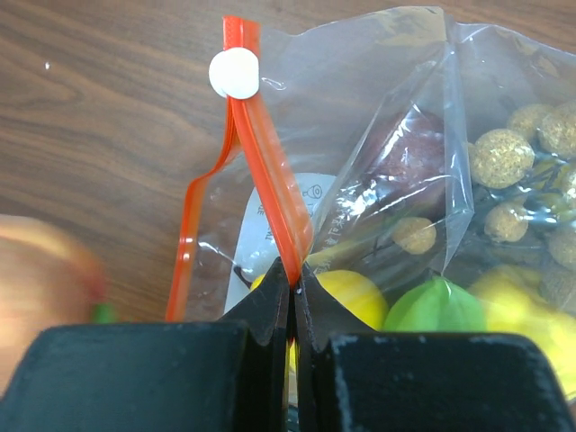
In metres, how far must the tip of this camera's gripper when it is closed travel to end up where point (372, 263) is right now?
0.10

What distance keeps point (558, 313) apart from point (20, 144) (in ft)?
1.33

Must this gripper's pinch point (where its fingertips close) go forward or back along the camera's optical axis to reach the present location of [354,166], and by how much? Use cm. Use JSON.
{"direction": "forward", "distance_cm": 9.7}

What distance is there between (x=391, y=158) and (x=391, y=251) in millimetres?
63

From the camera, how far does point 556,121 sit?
20.9 cm

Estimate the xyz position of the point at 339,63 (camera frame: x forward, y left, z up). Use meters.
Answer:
(0.236, -0.030, 0.106)

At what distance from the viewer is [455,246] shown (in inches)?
9.20

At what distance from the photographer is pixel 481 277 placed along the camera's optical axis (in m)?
0.22

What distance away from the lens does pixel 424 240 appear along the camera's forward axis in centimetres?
23.7

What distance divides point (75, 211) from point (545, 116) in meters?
0.35

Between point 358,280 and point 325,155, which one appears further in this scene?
point 325,155

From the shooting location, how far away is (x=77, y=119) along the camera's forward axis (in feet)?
0.89

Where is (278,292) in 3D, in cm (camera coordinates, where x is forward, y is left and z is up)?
(10.2, 0.5, -2.0)

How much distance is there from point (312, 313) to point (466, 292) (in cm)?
16.0

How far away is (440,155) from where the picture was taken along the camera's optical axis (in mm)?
231

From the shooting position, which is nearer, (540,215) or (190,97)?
(540,215)

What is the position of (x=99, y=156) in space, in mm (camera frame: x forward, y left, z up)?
(274, 153, 51)

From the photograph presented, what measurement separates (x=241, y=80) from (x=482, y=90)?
0.588ft

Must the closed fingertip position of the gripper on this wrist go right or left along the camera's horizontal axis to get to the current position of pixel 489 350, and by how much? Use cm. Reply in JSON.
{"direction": "right", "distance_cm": 1.9}

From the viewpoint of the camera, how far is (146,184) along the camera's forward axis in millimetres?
272

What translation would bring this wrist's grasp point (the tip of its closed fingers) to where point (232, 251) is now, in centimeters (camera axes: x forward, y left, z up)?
(12.4, 4.7, -0.5)

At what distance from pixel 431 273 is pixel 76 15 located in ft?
1.01

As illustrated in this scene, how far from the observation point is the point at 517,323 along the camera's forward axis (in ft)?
0.66

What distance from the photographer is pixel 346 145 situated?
0.25m

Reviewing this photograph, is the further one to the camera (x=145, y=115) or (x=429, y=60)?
(x=145, y=115)
